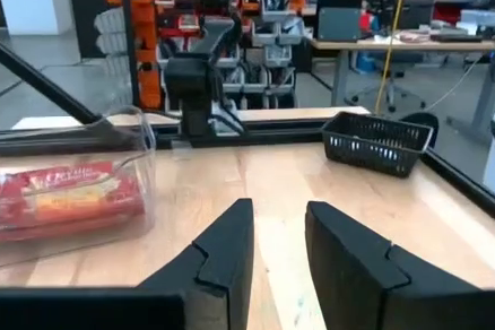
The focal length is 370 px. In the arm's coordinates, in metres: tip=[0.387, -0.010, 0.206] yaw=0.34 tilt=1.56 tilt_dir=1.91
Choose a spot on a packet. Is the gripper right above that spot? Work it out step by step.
Packet: pixel (66, 196)
Going straight down, the gripper lands: below the picture
Offset right in the picture ≈ -0.195 m
Offset up in the picture ≈ 0.239 m
Picture right, in the arm's axes = (cos(yaw), sin(yaw)) = (cos(0.34), sin(0.34)) = (0.943, 0.333)
Picture up, in the arm's axes = (-sin(yaw), cos(yaw)) = (-0.333, 0.943)
Move = offset right × picture right + offset up × picture up = -0.195 × (0.943, 0.333) + 0.239 × (-0.333, 0.943) = (-0.263, 0.160) m
New position = tip + move = (0.387, -0.010) + (-0.263, 0.160) = (0.124, 0.150) m
Length of the move = √((-0.263)² + 0.160²) = 0.308 m
Lined up (within 0.02 m)? 0.308 ≥ 0.02, so no
